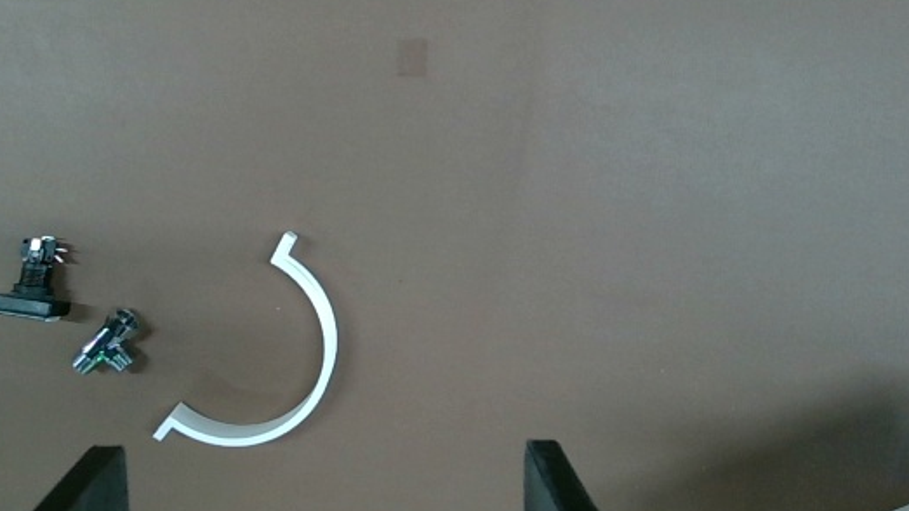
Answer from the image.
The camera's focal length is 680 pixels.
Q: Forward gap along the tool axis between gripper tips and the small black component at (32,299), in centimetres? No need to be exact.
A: 35 centimetres
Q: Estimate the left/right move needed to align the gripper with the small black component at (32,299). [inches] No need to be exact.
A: Left 10 inches
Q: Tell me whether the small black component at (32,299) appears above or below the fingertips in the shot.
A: Above
